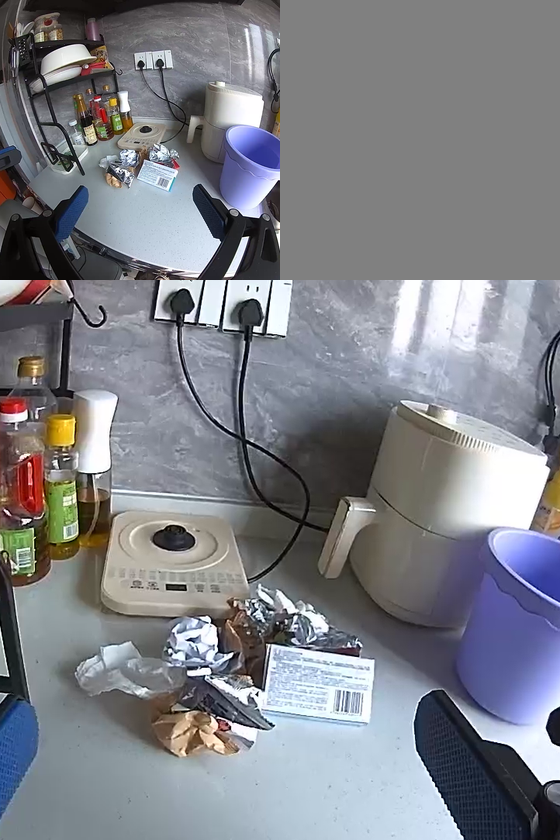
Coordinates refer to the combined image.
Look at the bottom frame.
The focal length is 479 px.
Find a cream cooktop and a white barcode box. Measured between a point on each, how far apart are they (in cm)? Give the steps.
Cream cooktop: at (174, 572), depth ≈ 57.2 cm
White barcode box: at (319, 684), depth ≈ 42.9 cm
Gap in the image plane ≈ 18.0 cm
Depth gap = 57.2 - 42.9 = 14.3 cm
Distance = √(gap in the image plane² + depth gap²) = √(18.0² + 14.3²) = 23.0 cm
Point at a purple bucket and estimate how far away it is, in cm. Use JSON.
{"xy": [543, 622], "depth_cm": 37.2}
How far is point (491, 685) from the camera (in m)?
0.44
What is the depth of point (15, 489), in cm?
49.4
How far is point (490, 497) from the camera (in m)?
0.49
